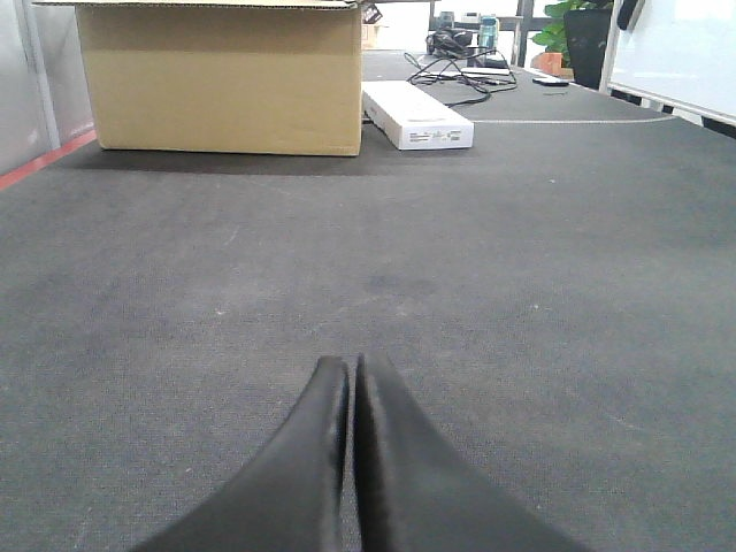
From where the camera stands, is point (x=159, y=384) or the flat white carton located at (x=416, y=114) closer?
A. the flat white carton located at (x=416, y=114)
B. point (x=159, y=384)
B
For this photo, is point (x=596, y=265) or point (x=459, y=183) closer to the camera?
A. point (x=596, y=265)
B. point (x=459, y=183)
A
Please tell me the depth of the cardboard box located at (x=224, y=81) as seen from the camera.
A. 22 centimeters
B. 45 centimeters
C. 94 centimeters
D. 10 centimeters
C
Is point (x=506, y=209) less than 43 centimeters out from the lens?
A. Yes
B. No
B
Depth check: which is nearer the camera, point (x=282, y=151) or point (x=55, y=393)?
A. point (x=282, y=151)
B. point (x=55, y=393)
B
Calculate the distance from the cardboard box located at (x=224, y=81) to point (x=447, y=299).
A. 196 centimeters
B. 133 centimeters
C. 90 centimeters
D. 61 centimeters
D
